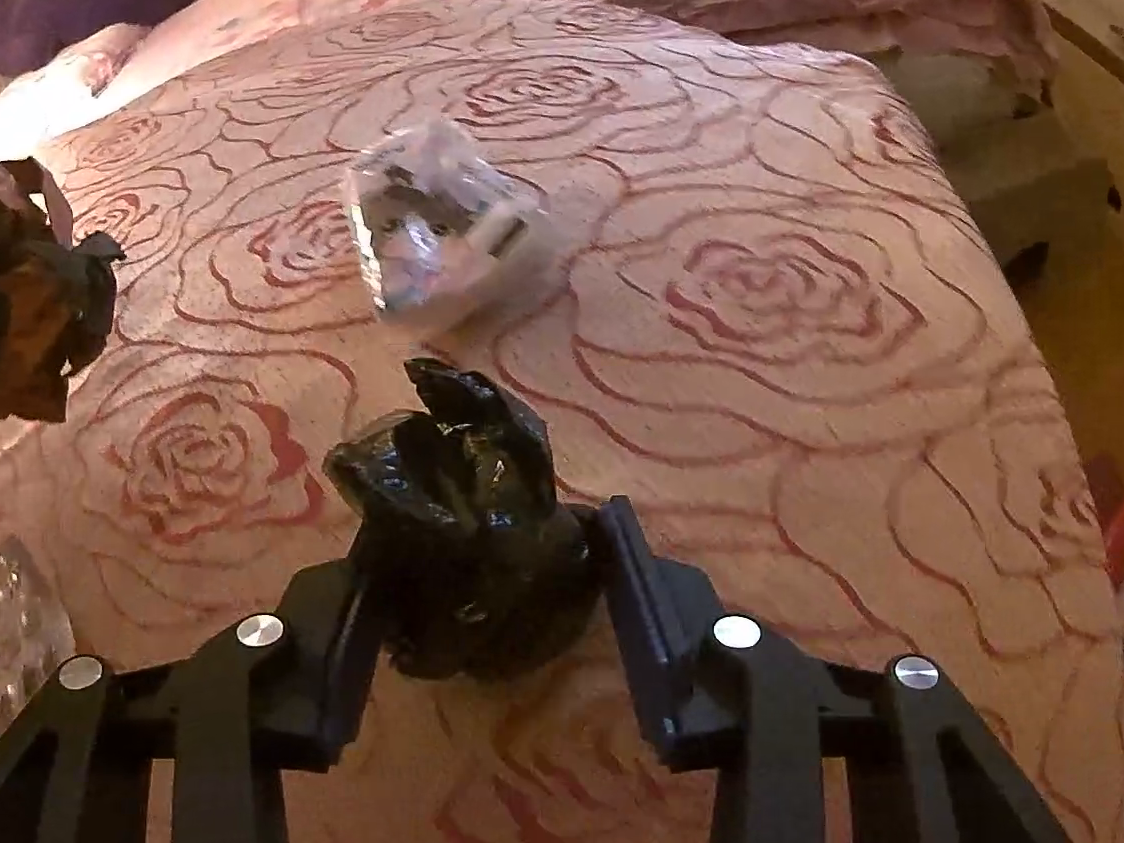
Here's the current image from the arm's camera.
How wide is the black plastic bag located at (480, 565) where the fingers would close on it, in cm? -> That'd be about 3.6 centimetres.
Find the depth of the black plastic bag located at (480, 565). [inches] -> That's 3.7 inches.
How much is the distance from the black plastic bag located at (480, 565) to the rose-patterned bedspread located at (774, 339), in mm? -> Just about 115 millimetres.
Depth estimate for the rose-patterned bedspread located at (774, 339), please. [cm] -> About 16.4 centimetres from the camera.
